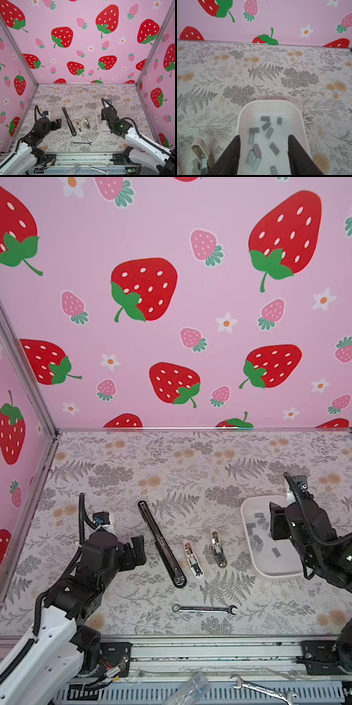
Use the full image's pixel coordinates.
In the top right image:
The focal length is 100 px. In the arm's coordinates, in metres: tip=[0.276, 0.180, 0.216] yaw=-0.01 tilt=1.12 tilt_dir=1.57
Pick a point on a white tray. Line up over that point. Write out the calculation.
White tray: pixel (270, 101)
Going straight down, the gripper lands at: (265, 156)
Gap right in the image ≈ 0.015 m
Gap up in the image ≈ 0.113 m
Image right, in the arm's axes = (cos(yaw), sin(yaw)) = (cos(-0.01), sin(-0.01)) = (1.000, -0.010)
Image up, in the arm's axes = (-sin(yaw), cos(yaw)) = (0.010, 1.000)
Move = gap right × image right + gap up × image up = 0.015 × (1.000, -0.010) + 0.113 × (0.010, 1.000) = (0.016, 0.113) m
Target = tip + move = (0.276, 0.180) + (0.016, 0.113) = (0.292, 0.293) m
Distance to move = √(0.016² + 0.113²) = 0.114 m
Lined up to begin with (within 0.02 m)? 0.114 ≥ 0.02, so no
